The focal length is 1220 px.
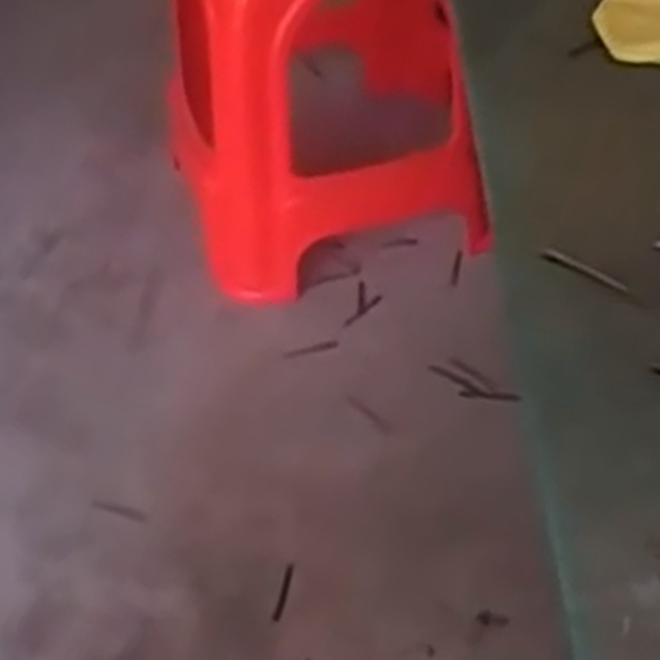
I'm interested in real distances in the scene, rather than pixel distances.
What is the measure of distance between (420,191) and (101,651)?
0.60 meters

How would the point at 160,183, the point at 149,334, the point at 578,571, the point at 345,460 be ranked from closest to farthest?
the point at 578,571, the point at 345,460, the point at 149,334, the point at 160,183

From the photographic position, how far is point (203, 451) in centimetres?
135.5

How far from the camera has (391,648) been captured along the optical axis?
114.7cm

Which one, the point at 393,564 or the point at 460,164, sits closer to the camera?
the point at 393,564

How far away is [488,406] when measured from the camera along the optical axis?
1353mm

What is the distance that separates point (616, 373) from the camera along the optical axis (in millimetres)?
592

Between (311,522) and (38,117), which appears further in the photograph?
(38,117)

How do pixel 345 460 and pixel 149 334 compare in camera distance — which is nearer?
pixel 345 460

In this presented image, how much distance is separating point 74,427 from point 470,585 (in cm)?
49.4

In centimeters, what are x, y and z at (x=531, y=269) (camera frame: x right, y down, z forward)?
(10.8, -3.2, 67.3)

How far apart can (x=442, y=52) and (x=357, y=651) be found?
83.5cm

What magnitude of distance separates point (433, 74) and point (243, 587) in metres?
0.80

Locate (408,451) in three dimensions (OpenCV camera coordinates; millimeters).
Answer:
(84, 132, 1328)

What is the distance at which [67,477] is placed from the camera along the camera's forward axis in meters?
1.34

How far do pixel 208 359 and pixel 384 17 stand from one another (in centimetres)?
52.0

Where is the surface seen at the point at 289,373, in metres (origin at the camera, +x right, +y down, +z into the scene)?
(-0.049, 0.053, 1.455)

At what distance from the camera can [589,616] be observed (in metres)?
0.49

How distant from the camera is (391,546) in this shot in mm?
1222

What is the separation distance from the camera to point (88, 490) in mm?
1328

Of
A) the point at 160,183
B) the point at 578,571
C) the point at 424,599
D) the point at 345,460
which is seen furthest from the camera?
the point at 160,183

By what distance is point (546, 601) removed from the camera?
44.39 inches

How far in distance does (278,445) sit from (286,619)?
0.24m
